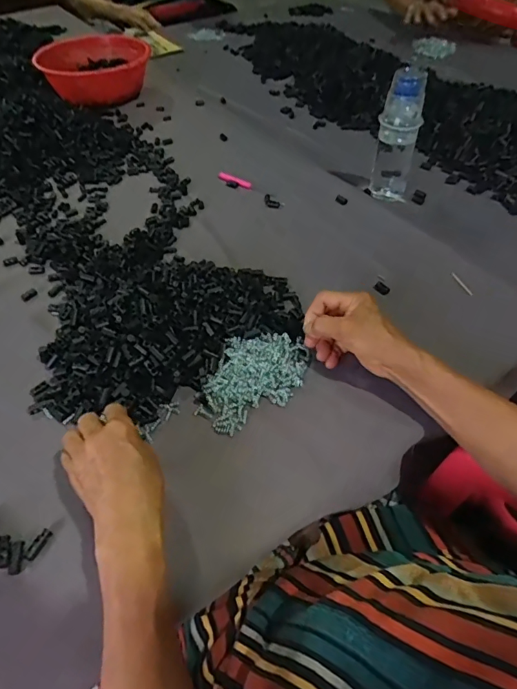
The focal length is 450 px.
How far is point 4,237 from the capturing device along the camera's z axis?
0.662 m

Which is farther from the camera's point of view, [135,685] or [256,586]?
[256,586]

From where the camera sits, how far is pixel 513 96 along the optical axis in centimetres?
81.7

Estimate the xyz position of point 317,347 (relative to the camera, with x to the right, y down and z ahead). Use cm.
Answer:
(6.5, 0.3, 49.7)

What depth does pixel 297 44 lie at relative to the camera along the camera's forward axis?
115.5 centimetres

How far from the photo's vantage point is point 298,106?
3.324ft

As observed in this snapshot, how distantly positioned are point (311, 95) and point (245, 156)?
0.372 metres

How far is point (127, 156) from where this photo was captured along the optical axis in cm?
82.2

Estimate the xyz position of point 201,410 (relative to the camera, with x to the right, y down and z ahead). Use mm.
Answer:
(-58, 67, 464)

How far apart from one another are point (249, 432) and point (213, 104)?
827 mm

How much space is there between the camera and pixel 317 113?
0.987 m

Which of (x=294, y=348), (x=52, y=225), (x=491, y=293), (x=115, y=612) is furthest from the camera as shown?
(x=52, y=225)

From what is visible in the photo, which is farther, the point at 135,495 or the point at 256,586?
the point at 256,586

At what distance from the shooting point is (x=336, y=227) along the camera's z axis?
667 mm

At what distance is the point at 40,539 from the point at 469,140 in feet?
2.913

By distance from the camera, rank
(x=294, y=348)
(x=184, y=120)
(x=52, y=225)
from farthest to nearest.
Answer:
(x=184, y=120) → (x=52, y=225) → (x=294, y=348)

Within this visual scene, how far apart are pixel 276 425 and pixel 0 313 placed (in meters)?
0.369

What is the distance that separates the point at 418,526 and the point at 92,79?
97.7cm

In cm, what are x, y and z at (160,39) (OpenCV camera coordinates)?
(-27.7, -86.0, 128.1)

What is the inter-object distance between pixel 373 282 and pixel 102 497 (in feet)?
1.407

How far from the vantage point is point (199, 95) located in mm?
1035

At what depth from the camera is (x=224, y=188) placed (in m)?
0.750

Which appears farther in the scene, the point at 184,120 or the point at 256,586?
the point at 184,120
